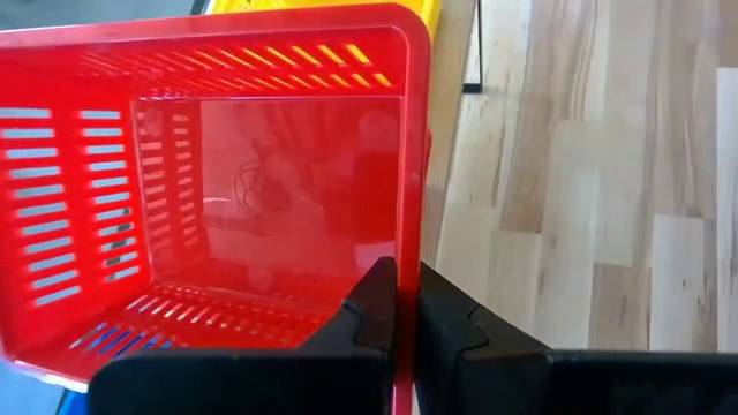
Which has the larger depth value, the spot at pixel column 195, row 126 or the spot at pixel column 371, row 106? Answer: The spot at pixel column 195, row 126.
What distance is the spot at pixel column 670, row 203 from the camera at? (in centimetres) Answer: Approximately 32.5 cm.
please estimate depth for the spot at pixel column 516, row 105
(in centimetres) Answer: Approximately 39.2 cm.
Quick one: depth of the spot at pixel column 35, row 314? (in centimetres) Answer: Approximately 16.0 cm.
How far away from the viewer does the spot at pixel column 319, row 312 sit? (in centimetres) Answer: Approximately 18.4 cm.
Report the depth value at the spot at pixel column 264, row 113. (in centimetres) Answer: Approximately 17.6 cm.
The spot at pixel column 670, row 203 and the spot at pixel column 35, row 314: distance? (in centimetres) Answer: Approximately 44.4 cm.
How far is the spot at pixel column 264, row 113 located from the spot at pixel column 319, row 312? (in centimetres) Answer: Approximately 10.0 cm.
